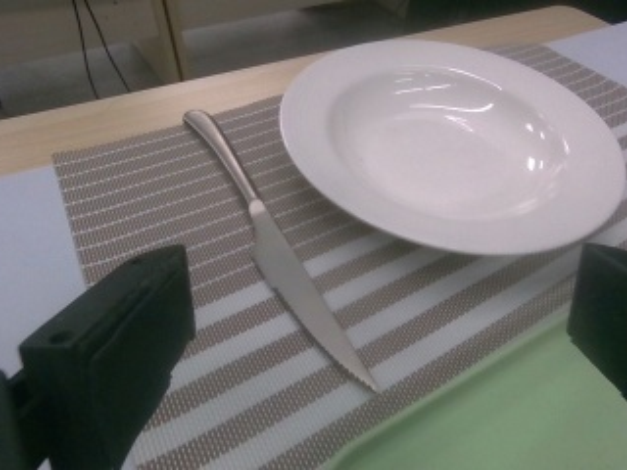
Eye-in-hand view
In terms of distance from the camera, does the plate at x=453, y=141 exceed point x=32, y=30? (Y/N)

N

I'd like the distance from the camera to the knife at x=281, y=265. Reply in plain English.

The camera sees the knife at x=281, y=265 at a depth of 226 millimetres.

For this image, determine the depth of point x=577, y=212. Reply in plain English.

Measured from the camera, point x=577, y=212 is 218 millimetres away.

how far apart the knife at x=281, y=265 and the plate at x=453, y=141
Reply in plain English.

The real-world distance between the knife at x=281, y=265 and the plate at x=453, y=141 is approximately 157 millimetres.

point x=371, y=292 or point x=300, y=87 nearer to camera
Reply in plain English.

From the camera's viewpoint, the closer of point x=371, y=292 and point x=300, y=87 is point x=371, y=292.

